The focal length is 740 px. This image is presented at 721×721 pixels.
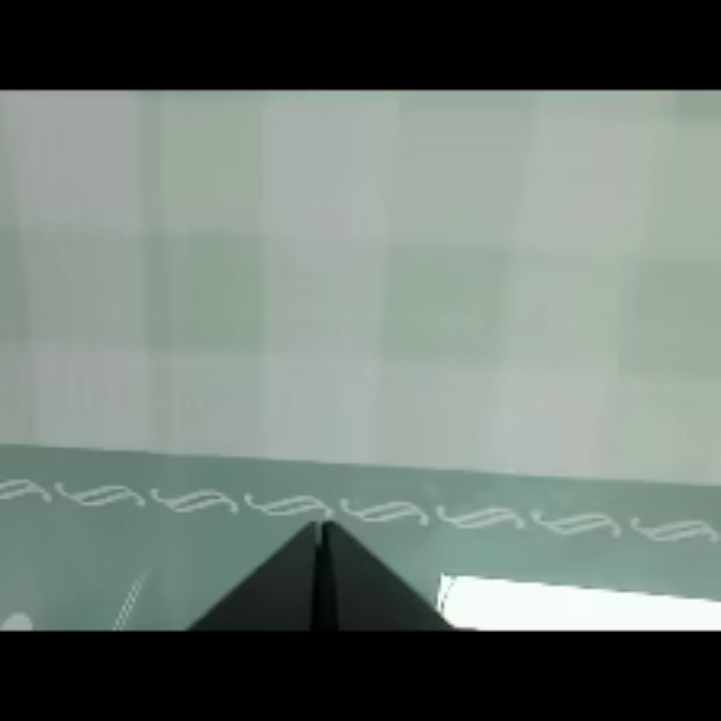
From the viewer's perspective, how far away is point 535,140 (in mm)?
239

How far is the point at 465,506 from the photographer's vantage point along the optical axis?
295 mm

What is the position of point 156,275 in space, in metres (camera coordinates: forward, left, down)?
(0.262, 0.056, -0.045)

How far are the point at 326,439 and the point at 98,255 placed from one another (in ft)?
0.352

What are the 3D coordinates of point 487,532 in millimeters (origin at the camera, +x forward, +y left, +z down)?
(299, -71, 54)

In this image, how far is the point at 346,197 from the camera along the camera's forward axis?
24.9 cm

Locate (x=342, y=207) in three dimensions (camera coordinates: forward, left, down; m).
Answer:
(0.250, -0.010, -0.066)

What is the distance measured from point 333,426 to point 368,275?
60 mm

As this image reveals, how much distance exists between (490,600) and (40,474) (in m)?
0.193

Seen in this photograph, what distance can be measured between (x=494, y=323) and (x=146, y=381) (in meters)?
0.130

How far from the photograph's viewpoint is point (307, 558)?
167 millimetres

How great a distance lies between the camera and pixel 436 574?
30.6cm

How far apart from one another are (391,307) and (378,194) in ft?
0.130

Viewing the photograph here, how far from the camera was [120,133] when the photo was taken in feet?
0.799

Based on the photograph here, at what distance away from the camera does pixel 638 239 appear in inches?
9.85

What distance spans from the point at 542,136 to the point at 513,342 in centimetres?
7.0

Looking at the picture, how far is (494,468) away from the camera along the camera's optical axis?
0.940 ft

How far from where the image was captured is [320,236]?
25.4cm
